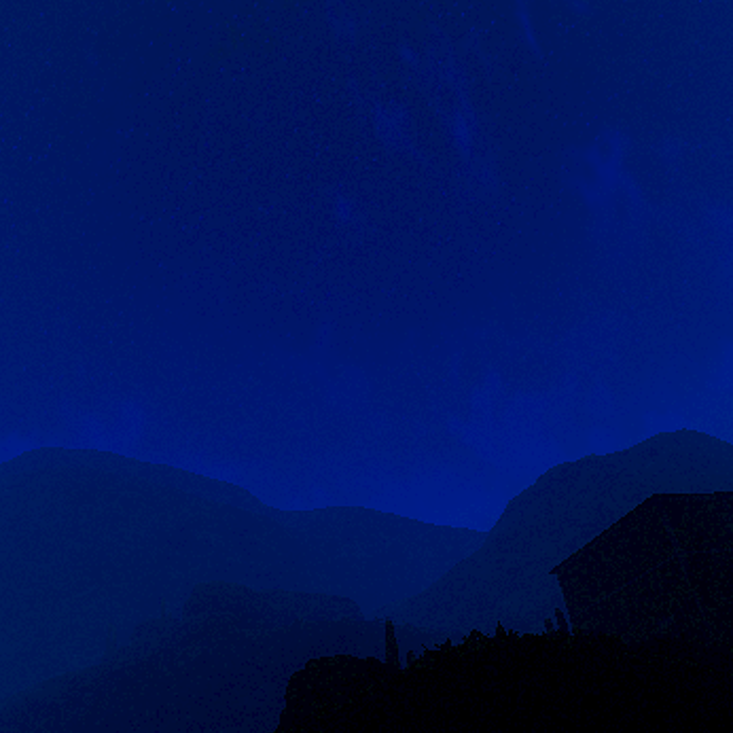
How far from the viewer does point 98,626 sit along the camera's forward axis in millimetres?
80454

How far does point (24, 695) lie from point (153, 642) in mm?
10229

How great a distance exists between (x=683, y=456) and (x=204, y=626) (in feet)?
171

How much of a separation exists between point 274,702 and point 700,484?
42.0 meters

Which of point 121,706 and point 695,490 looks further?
point 695,490

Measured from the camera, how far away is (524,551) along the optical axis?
6958cm

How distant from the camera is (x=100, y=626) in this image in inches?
3167

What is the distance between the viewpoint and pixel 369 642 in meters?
52.3

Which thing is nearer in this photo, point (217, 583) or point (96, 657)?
point (217, 583)

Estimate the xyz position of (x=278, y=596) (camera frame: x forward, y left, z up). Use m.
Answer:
(69.20, 8.59, -22.44)

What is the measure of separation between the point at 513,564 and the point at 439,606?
10021mm

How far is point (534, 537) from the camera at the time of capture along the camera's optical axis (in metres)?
70.1

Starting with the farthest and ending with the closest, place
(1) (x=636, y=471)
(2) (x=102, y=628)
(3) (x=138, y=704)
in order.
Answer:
1. (2) (x=102, y=628)
2. (1) (x=636, y=471)
3. (3) (x=138, y=704)

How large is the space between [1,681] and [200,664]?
34.8m

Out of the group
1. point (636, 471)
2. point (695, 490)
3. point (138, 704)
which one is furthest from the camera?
point (636, 471)

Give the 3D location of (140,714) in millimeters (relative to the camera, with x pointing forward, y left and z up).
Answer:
(49208, 15484, -23816)

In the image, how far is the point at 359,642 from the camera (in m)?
52.2

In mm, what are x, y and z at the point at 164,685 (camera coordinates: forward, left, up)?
(51072, 14465, -22701)

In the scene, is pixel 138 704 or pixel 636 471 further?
pixel 636 471

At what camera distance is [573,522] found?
67847mm

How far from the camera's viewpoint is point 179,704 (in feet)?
161

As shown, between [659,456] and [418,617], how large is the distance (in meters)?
31.4

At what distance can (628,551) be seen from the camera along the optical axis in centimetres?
2749
